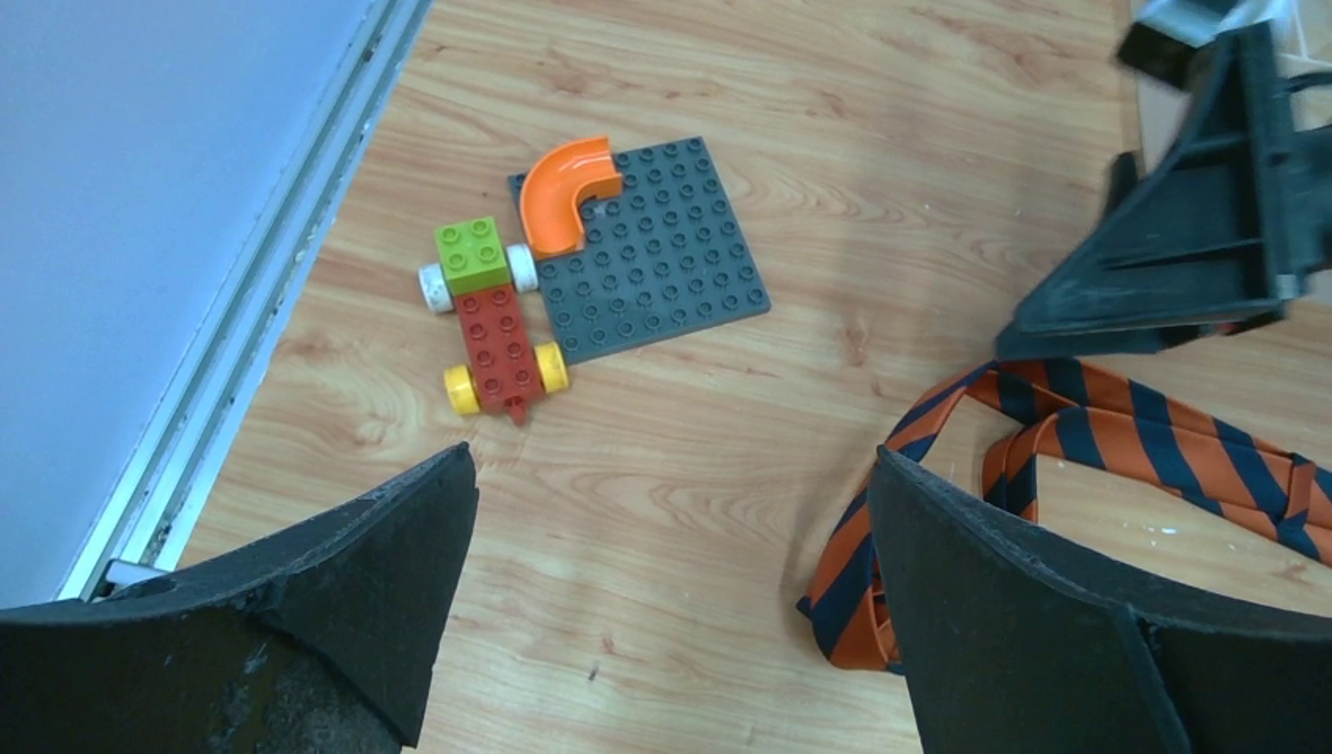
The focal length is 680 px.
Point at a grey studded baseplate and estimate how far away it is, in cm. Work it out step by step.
Pixel: (658, 281)
Edge pixels: (541, 277), (735, 219)
Size in the image = √((735 - 541)² + (277 - 219)²) = 202 px
Physical size ≈ 12.4 cm
Depth = focal length · physical size / size in the image = 680 · 12.4 / 202 = 41.7 cm
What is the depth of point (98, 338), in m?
0.350
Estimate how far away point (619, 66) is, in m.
0.465
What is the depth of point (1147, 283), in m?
0.254
